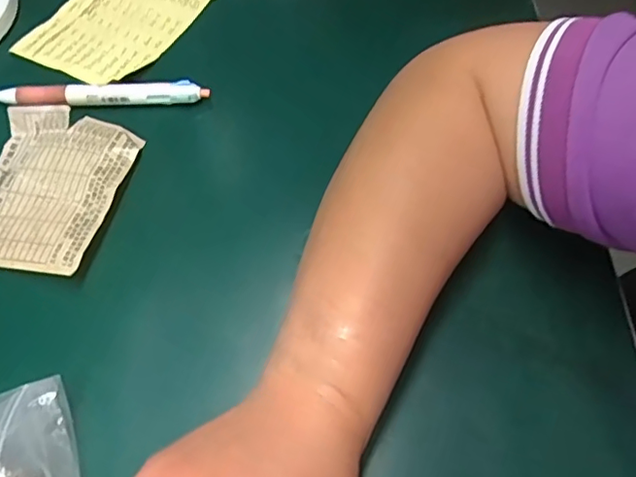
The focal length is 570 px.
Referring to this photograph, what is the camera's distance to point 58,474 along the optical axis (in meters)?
0.251

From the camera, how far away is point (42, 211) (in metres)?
0.327

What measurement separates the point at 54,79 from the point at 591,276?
0.370 m

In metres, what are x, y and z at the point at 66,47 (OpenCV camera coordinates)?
(-0.186, -0.142, 0.417)

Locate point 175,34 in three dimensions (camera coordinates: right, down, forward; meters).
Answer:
(-0.107, -0.153, 0.425)

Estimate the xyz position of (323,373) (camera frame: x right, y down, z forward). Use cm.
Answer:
(0.2, 5.5, 23.4)

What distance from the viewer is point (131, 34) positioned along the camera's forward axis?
42.7 cm

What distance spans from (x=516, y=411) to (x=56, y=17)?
421mm

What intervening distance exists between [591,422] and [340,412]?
12.3 centimetres

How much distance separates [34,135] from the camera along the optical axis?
35.9cm

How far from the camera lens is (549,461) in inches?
10.20

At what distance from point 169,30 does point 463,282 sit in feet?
0.940

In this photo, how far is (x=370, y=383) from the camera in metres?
0.239

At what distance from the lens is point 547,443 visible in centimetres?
26.3

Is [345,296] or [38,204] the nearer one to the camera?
[345,296]

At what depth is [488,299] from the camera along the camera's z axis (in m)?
0.297

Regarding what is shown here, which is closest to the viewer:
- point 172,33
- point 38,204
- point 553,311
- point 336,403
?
point 336,403

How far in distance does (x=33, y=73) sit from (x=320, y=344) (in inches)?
12.40

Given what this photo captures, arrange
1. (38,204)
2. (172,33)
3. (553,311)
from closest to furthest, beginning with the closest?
(553,311) < (38,204) < (172,33)

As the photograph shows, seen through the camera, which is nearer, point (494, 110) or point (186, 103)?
point (494, 110)

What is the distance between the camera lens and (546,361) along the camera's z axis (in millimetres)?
283

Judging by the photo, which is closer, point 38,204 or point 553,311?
point 553,311

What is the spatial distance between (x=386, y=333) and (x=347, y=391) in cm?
3.1
